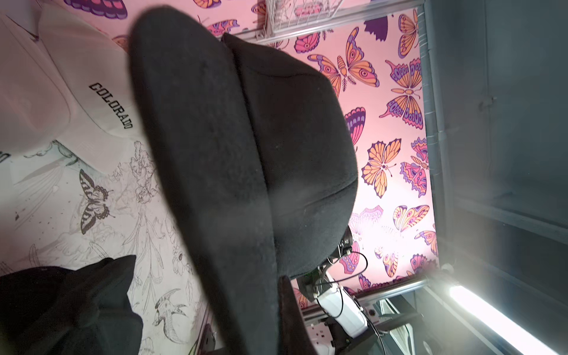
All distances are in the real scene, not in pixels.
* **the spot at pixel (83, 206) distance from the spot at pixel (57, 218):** 4.0 cm
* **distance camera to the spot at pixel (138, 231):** 39.0 cm
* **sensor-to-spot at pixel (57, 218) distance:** 25.1 cm
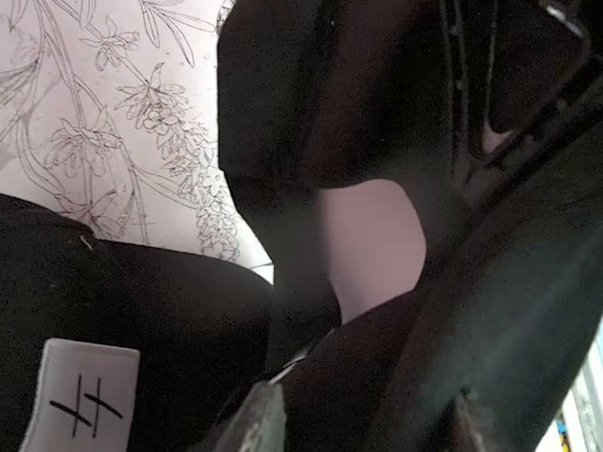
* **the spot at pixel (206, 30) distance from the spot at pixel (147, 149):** 10.5 cm
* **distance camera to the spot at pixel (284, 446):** 8.3 cm
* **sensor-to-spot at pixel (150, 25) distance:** 37.5 cm
